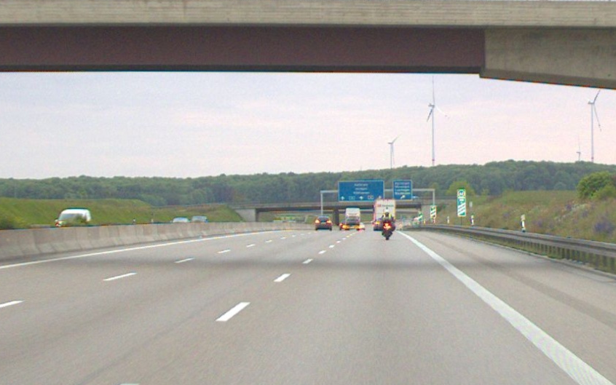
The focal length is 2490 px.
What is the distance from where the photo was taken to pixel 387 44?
67.8 meters

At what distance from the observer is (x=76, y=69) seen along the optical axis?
71545 millimetres

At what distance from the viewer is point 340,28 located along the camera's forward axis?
6781cm

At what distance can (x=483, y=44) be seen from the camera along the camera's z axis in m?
67.7

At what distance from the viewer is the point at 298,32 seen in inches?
2672

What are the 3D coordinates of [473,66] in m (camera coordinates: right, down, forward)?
(4.72, -3.56, 70.97)

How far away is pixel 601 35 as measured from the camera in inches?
2656

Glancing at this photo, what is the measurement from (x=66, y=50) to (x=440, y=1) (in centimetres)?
1033

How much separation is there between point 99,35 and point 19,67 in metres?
4.54

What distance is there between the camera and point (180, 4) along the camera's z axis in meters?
66.5

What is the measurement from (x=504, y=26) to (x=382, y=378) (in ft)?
152

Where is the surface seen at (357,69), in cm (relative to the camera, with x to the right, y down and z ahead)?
(141, -351, 7158)

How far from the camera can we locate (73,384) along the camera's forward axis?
67.6 feet

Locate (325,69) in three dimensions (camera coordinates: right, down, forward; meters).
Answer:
(0.50, -3.52, 71.75)

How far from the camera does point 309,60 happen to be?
67883 millimetres
